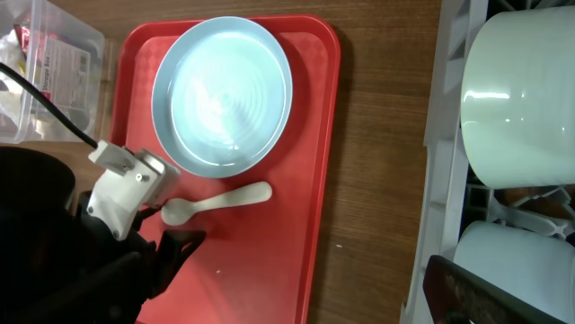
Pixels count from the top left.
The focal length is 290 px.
What sideways direction in this view does the red tray seen at <243, 282> need to be moved for it to be in line with the gripper? -> Right
Hey, how would you shift the white spoon seen at <178, 210> so it ends up where the red tray seen at <243, 282> is? Use the camera's left/right, up/down and forward/back. Use inches. -> Right 3.2 inches, down 3.1 inches, back 0.9 inches
With respect to the light blue plate seen at <222, 93>, what is the relative position of the white spoon seen at <178, 210> along the camera's left/right, up/down and forward/back axes? Use inches. -> Left 2.2 inches, down 5.6 inches, forward 0.3 inches
